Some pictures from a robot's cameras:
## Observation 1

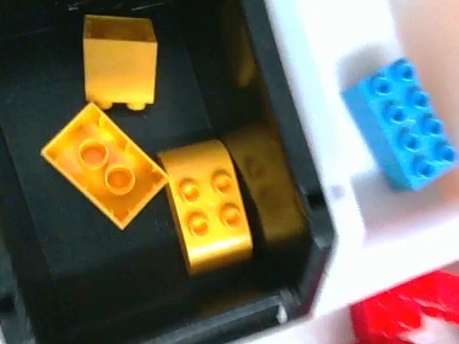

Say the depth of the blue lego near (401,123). The camera sees the blue lego near (401,123) at a depth of 0.241 m.
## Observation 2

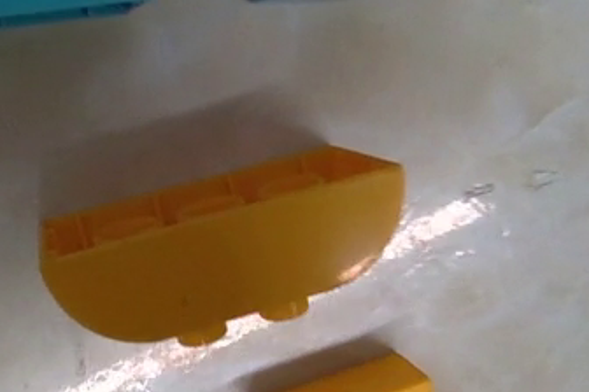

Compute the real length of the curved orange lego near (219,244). The estimated length of the curved orange lego near (219,244) is 0.061 m.
